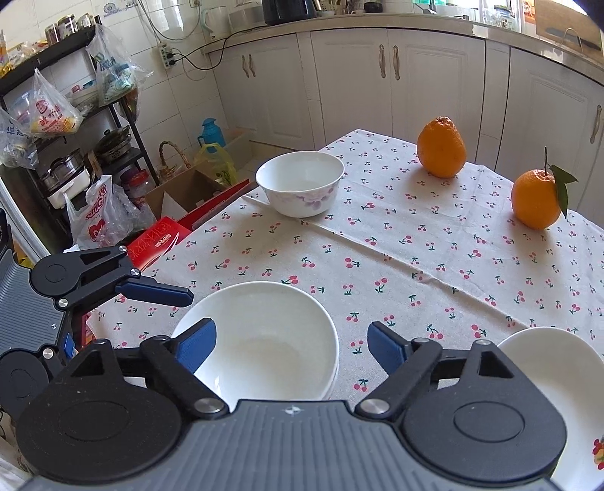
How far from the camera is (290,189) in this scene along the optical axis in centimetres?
39.1

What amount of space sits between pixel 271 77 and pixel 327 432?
1.604 meters

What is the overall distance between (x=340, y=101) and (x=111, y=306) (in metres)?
1.222

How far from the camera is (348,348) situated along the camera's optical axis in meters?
0.233

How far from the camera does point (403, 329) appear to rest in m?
0.235

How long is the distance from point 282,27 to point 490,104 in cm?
95.8

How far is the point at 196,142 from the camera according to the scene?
170.4cm

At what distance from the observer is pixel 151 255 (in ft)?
1.949

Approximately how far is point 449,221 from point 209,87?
5.965 feet

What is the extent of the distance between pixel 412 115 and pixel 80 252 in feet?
3.755

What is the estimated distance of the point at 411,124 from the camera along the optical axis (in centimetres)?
96.8

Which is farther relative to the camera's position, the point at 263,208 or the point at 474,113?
the point at 474,113

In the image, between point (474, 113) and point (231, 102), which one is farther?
point (231, 102)

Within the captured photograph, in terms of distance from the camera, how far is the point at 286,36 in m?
1.033

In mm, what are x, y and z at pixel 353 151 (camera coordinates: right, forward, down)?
(110, 476, -196)

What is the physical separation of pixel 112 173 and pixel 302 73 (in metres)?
1.048

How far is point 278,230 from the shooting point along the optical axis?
350mm

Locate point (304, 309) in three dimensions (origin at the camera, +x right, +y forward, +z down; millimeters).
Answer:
(7, 174, 31)

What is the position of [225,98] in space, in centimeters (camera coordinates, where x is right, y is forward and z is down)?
(-45.1, 164.8, -109.3)

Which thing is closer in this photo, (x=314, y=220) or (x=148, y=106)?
(x=314, y=220)

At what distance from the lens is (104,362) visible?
68mm

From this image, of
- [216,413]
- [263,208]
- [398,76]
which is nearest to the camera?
[216,413]

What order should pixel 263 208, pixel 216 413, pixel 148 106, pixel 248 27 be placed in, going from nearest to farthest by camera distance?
pixel 216 413
pixel 263 208
pixel 248 27
pixel 148 106
